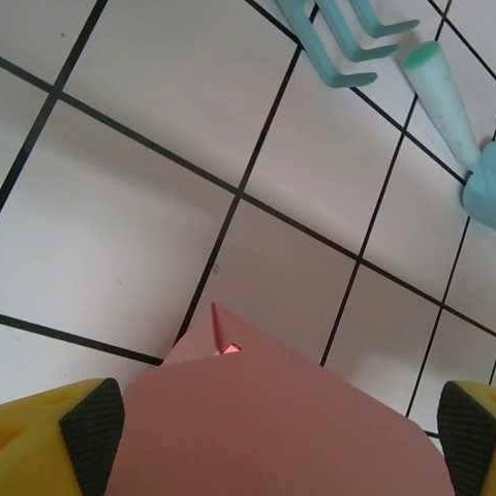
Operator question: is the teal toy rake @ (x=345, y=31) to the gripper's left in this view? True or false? false
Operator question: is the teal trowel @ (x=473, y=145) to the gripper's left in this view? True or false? false
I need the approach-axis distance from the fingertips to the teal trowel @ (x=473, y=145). 242 millimetres
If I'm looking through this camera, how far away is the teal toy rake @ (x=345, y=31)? 257 millimetres
